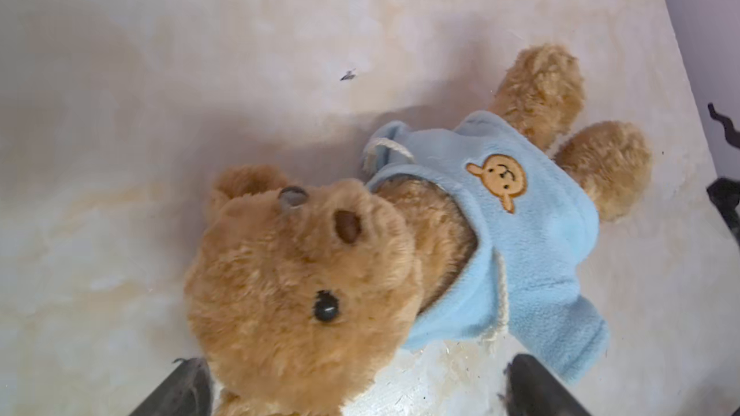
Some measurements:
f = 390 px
Horizontally speaking, does the light-blue shirt near [533, 251] need to move left or right to be in the middle of the image? Left.
Would you say the gripper sits to the left of the orange bear-face emblem near [498, 179]? Yes.
If the gripper moves 0.087 meters forward, will its fingertips overshoot the orange bear-face emblem near [498, 179]? No.
